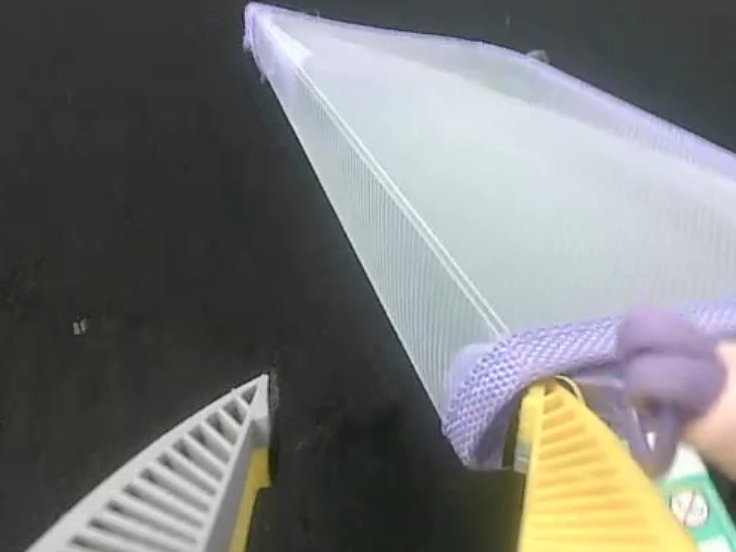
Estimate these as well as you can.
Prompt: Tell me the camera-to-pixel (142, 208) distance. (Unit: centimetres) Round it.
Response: 26

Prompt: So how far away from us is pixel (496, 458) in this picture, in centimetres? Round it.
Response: 14

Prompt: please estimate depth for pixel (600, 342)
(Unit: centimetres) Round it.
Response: 13

